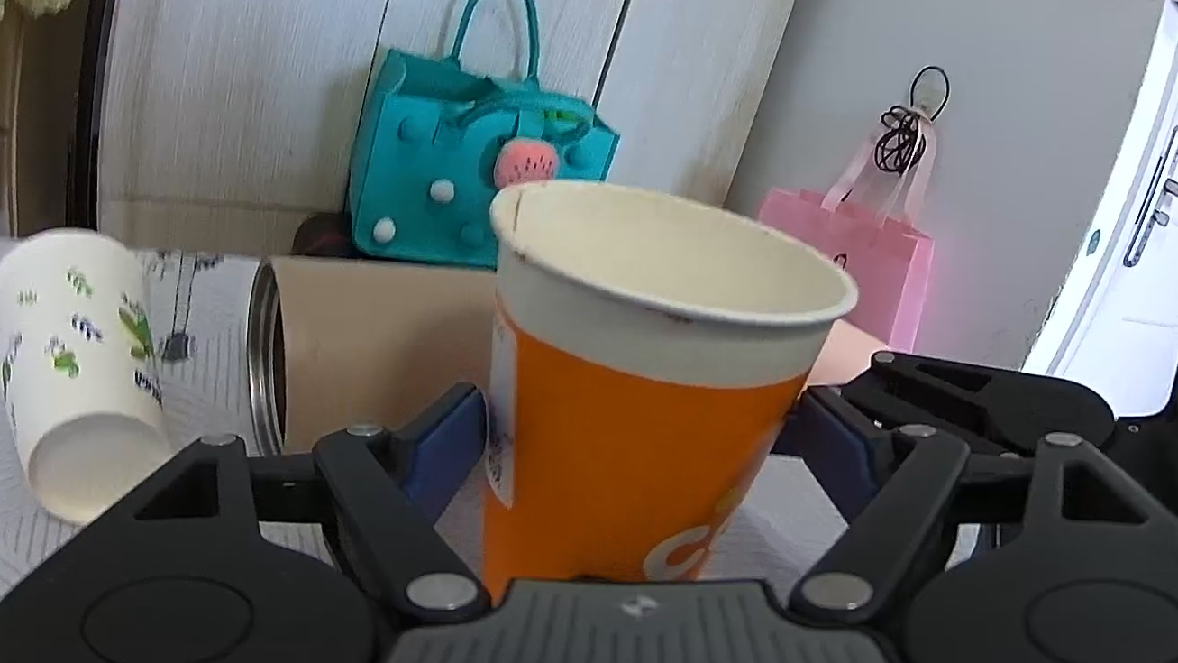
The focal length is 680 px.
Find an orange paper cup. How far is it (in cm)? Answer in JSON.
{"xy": [659, 336], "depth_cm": 11.8}
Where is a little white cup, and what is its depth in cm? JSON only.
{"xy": [63, 311], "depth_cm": 14.9}
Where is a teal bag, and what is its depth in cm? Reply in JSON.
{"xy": [433, 132], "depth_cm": 68.0}
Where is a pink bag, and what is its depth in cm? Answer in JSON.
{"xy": [884, 250], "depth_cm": 88.3}
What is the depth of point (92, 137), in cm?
63.4
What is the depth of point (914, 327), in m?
0.88
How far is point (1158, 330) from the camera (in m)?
0.95
